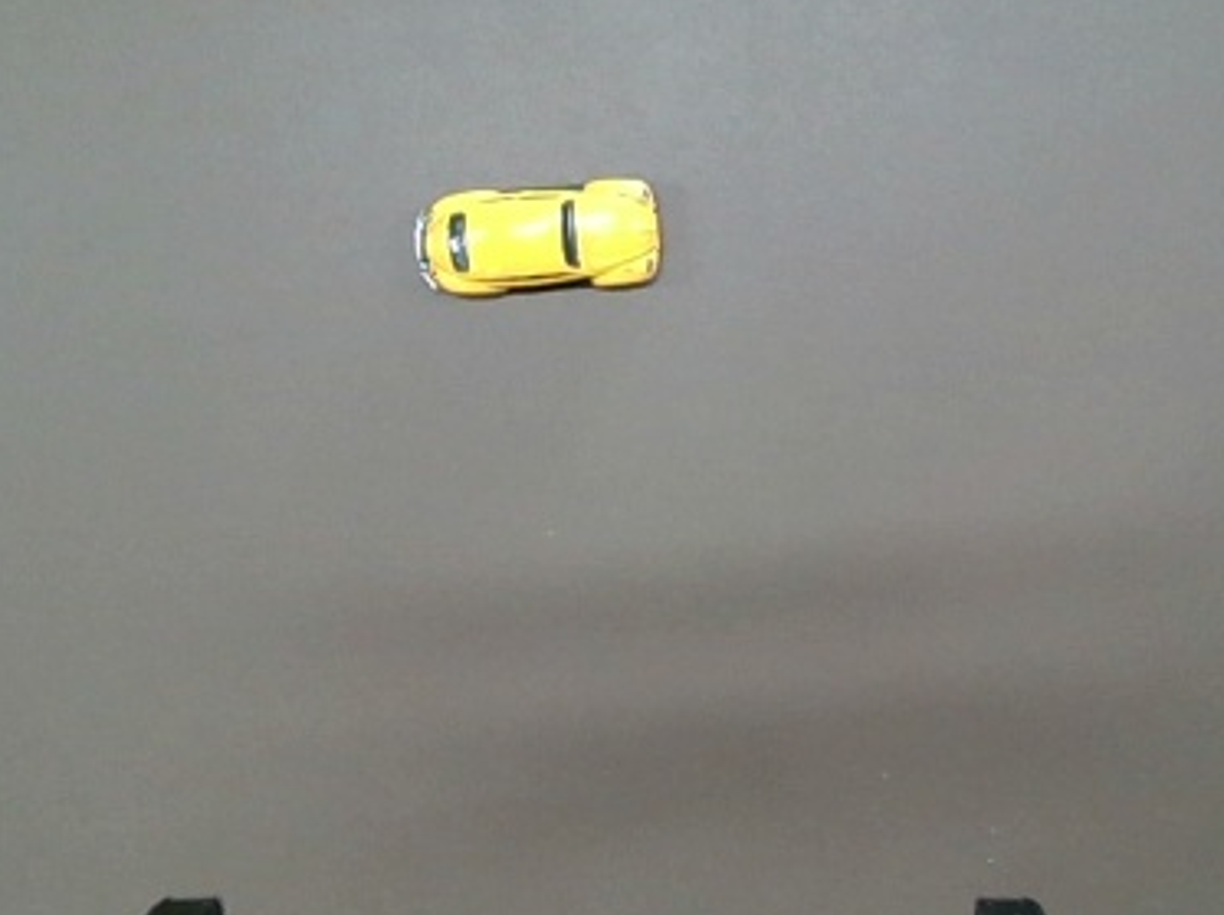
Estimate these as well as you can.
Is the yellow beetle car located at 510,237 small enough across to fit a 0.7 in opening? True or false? false
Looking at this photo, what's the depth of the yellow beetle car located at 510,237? 55.6 cm
